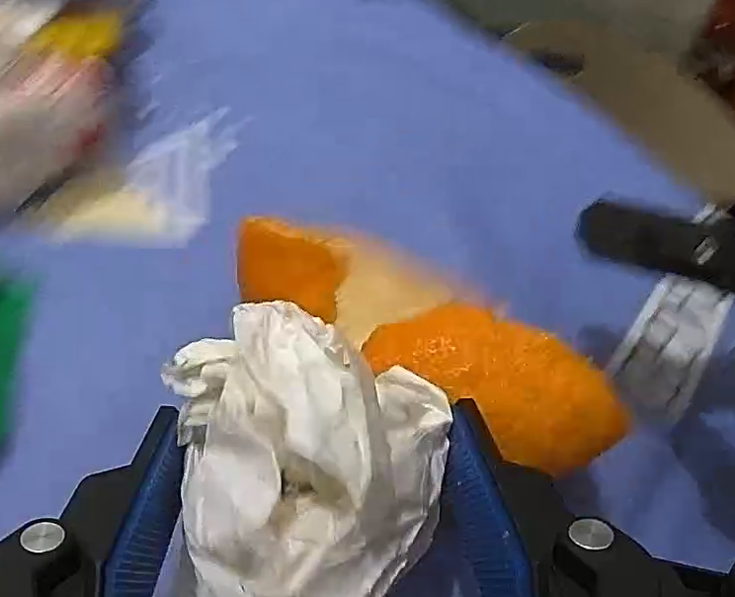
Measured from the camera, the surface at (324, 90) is 282 millimetres away.
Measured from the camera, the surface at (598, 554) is 75 millimetres away.
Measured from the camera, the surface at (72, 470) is 145 millimetres away.
